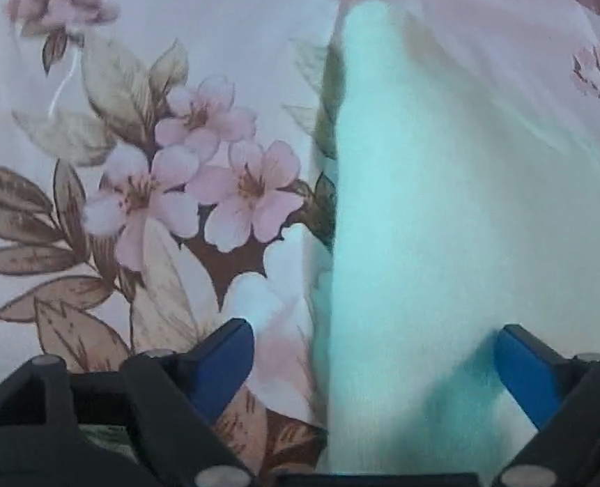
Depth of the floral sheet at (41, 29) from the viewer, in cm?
17.7 centimetres
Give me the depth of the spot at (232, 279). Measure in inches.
6.4 inches
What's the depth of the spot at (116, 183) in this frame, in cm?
16.3 centimetres
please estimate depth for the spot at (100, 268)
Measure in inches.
5.8 inches
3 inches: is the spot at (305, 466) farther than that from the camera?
Yes
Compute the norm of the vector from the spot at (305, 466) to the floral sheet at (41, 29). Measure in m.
0.185 metres
